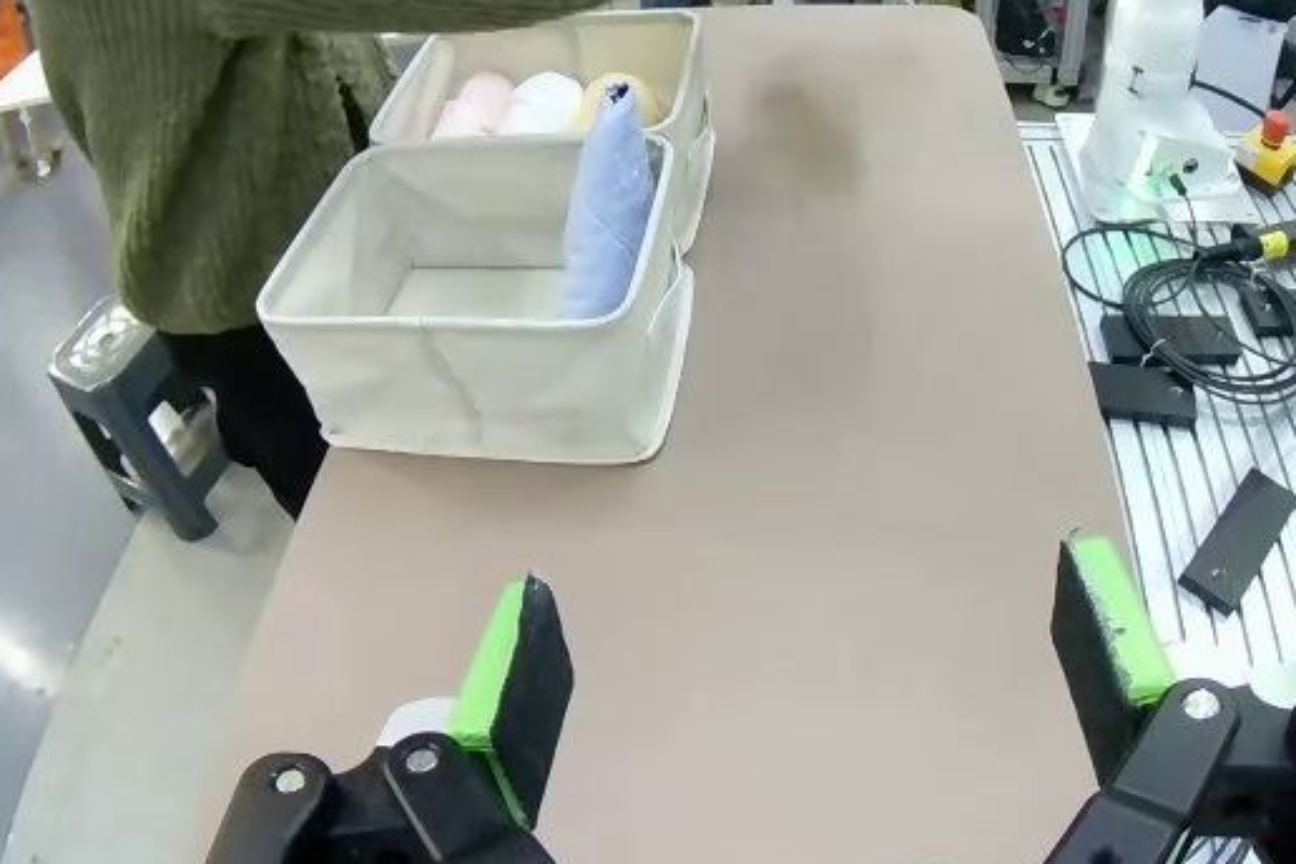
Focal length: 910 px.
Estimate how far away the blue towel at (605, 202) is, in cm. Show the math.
True size ≈ 5.8 cm
Edge pixels: (571, 195), (650, 213)
Size in pixels = sqrt((650 - 571)^2 + (213 - 195)^2) = 81 px
Distance = focal length * true size / size in pixels = 910 * 5.8 / 81 = 65.2 cm
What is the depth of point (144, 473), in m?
1.570
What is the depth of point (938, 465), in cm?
62.7
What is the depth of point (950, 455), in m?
0.631
